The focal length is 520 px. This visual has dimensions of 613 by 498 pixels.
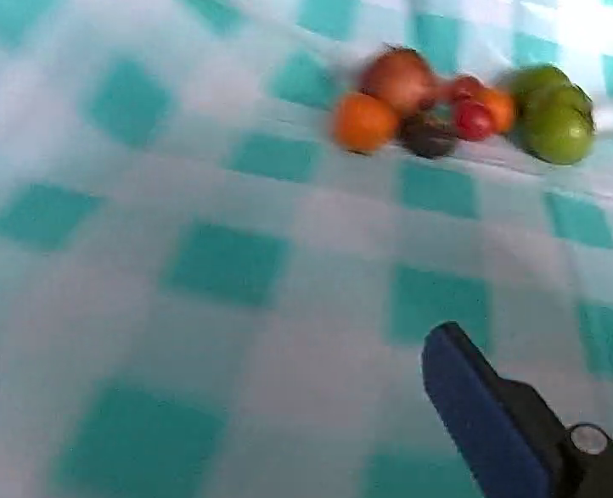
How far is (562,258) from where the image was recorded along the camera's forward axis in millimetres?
314

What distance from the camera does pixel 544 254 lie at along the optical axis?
12.39 inches

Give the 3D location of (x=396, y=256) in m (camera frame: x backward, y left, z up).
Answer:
(-0.296, -0.051, -0.005)

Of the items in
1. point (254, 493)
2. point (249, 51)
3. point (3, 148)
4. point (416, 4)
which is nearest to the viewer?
point (254, 493)

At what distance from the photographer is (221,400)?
21.1cm

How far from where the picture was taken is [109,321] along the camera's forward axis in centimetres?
23.1

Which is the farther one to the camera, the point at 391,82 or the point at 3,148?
the point at 391,82

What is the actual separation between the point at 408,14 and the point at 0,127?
40.1 cm

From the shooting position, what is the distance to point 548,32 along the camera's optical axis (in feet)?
1.560

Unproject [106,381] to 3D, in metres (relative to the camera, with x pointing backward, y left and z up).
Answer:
(-0.207, 0.082, -0.058)

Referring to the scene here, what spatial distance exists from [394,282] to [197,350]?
11.1cm

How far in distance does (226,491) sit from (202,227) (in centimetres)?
15.4

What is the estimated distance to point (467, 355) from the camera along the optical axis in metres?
0.099

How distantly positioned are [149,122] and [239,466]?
10.19 inches

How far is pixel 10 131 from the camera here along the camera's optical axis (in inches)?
11.38

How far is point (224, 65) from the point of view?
388 mm

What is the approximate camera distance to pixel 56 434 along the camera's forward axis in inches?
7.20

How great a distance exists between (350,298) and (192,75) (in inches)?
8.52

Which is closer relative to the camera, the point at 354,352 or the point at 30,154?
the point at 354,352

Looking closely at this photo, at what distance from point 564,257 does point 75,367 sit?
29.1 cm

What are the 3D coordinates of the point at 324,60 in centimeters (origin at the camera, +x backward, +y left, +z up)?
(-46.7, -2.1, 17.4)

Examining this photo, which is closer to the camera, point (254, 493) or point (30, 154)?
point (254, 493)

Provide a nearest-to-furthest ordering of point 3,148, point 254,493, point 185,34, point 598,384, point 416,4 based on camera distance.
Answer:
point 254,493
point 598,384
point 3,148
point 185,34
point 416,4
